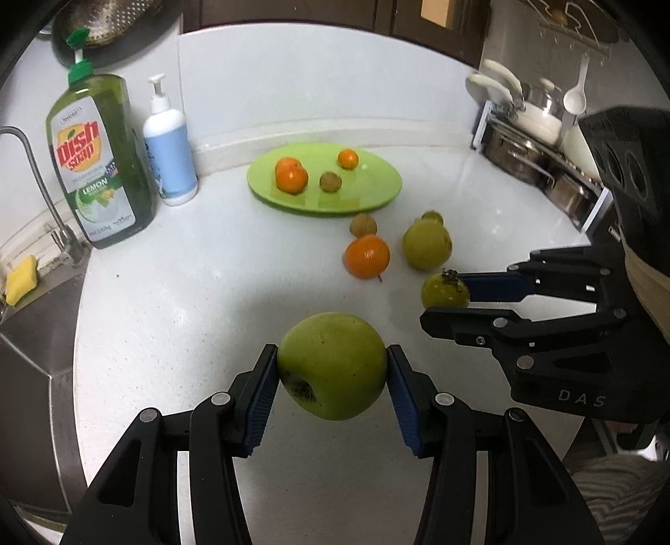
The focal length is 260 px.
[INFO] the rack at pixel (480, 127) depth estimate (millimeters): 529
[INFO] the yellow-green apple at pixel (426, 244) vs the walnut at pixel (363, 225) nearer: yellow-green apple
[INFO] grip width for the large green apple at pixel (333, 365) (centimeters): 4.6
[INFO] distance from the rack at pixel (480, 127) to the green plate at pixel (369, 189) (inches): 20.2
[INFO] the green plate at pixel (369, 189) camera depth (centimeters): 33.6
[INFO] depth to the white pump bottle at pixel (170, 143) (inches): 9.1
